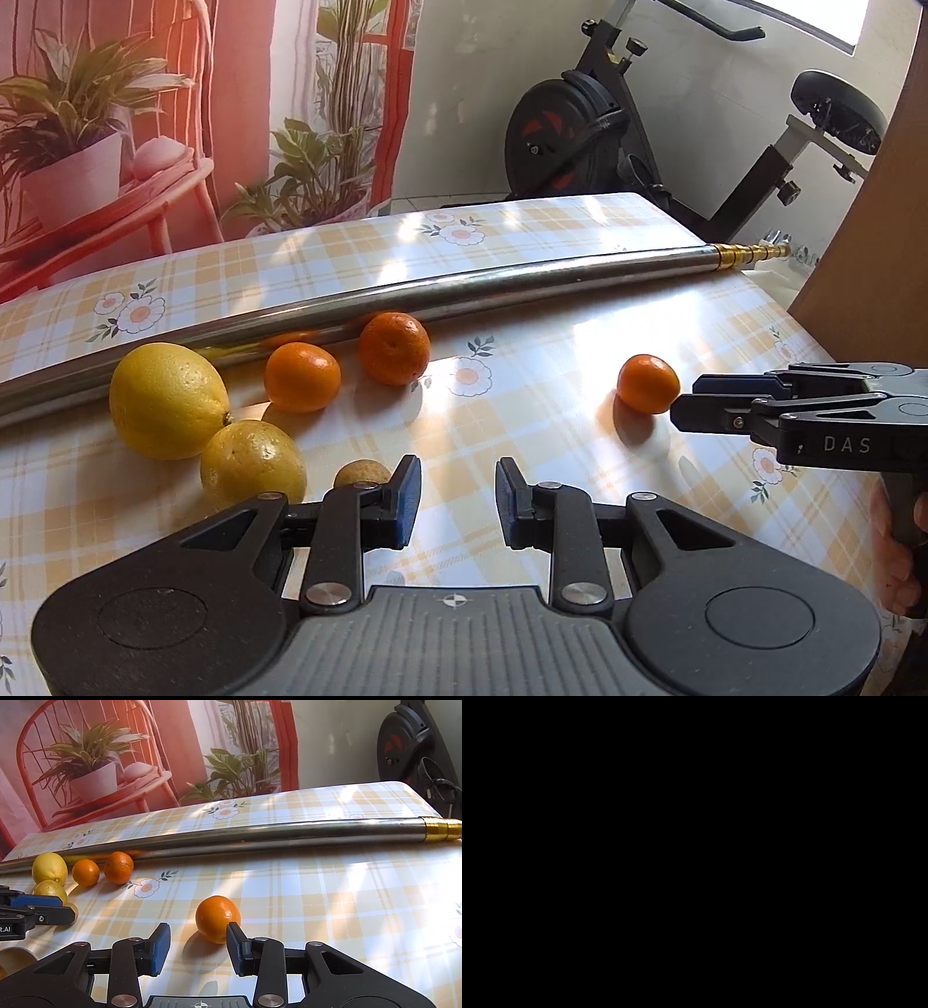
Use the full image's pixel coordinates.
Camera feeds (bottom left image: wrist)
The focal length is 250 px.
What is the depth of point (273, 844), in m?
0.25
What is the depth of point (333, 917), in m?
0.18
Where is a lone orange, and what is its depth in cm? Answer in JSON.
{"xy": [218, 919], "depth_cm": 18.2}
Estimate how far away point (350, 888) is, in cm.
19.8
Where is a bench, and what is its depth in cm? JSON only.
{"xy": [326, 903], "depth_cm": 19.5}
